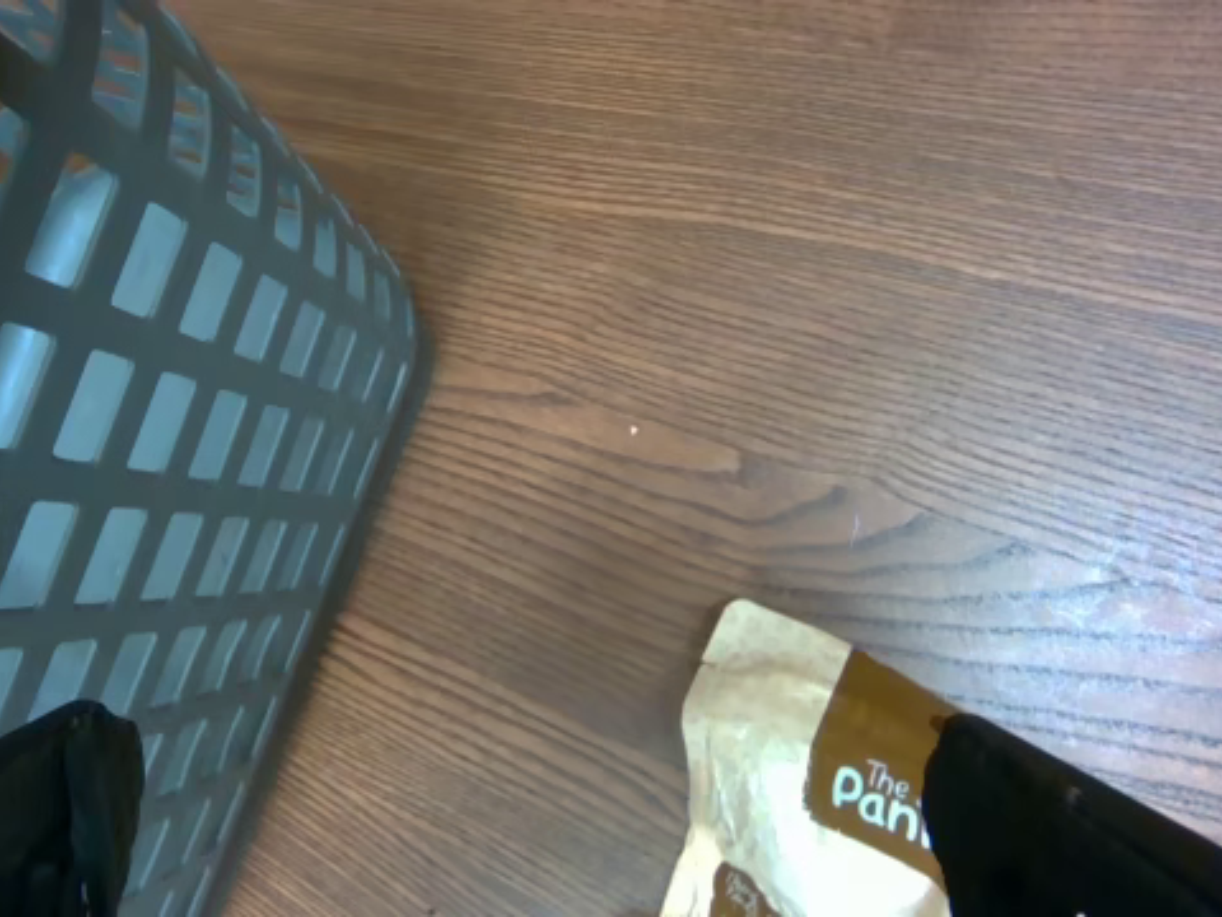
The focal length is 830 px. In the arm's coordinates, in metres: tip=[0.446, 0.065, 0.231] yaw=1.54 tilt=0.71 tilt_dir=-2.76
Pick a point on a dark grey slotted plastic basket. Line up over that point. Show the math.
Dark grey slotted plastic basket: at (72, 355)
Going straight down, the gripper lands at: (710, 660)
Offset right in the picture ≈ -0.114 m
Offset up in the picture ≈ 0.069 m
Picture right, in the arm's axes = (cos(yaw), sin(yaw)) = (cos(1.54), sin(1.54)) = (0.031, 1.000)
Picture up, in the arm's axes = (-sin(yaw), cos(yaw)) = (-1.000, 0.031)
Move = offset right · picture right + offset up · picture up = -0.114 · (0.031, 1.000) + 0.069 · (-1.000, 0.031) = (-0.073, -0.112) m
Target = tip + move = (0.446, 0.065) + (-0.073, -0.112) = (0.373, -0.047) m
Length of the move = √((-0.073)² + (-0.112)²) = 0.134 m
Already lined up (within 0.02 m)? 0.134 ≥ 0.02, so no
